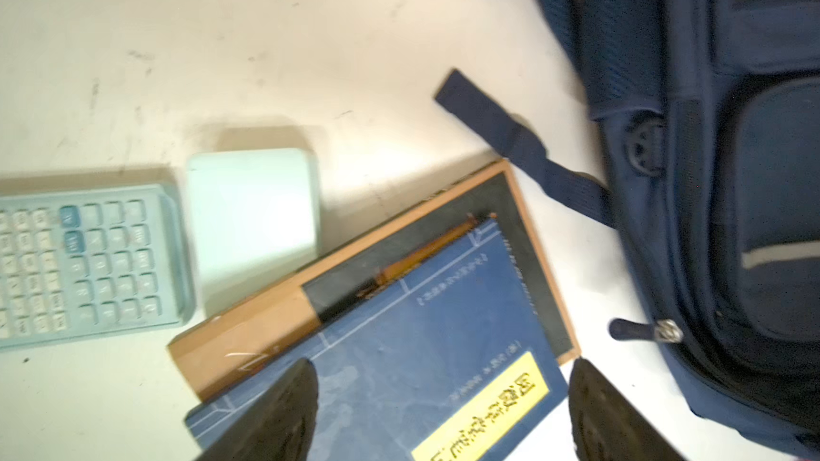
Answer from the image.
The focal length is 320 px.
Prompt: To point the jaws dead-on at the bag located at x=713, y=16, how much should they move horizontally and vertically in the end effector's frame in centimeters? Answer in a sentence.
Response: To line the gripper up with the bag, it should move 15.1 cm right and 9.1 cm up.

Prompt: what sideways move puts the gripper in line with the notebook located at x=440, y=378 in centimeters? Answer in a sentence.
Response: Lining my fingers up with the notebook located at x=440, y=378 takes a sideways move of 0.1 cm left.

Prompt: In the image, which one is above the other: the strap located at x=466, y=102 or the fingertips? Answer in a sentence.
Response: The strap located at x=466, y=102 appears above the fingertips in the image.

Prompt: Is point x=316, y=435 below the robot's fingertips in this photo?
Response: Yes.

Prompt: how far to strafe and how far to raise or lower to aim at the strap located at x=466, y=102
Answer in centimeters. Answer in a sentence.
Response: Centering the claw on the strap located at x=466, y=102 means moving it 1.7 cm right and 4.3 cm up.

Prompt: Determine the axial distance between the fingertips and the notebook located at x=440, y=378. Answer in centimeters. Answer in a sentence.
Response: The notebook located at x=440, y=378 lies ahead of the gripper tips, along the gripper axis, by 6.4 cm.

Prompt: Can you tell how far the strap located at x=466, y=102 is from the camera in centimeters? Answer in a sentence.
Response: The strap located at x=466, y=102 has a depth from the camera of 21.6 cm.

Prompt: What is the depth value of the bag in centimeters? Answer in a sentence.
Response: From the viewpoint of this photo, the bag is 17.7 cm away.

